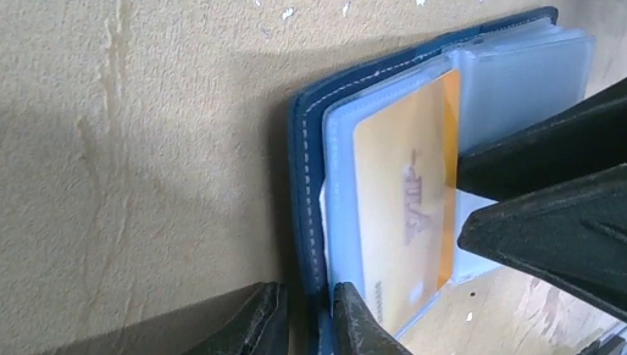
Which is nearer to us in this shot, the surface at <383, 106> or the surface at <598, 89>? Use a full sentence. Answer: Out of the surface at <383, 106> and the surface at <598, 89>, closest to the camera is the surface at <383, 106>.
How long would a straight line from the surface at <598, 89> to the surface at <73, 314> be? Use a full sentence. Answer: Going straight from the surface at <598, 89> to the surface at <73, 314> covers 11.3in.
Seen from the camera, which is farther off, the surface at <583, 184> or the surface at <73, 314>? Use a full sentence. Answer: Between the surface at <583, 184> and the surface at <73, 314>, the greater distance from the camera belongs to the surface at <583, 184>.
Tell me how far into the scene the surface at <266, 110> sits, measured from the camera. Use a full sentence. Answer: From where the picture was taken, the surface at <266, 110> is about 5.2in away.
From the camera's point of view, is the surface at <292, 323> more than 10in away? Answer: nope
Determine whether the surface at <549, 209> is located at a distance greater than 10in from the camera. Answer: nope
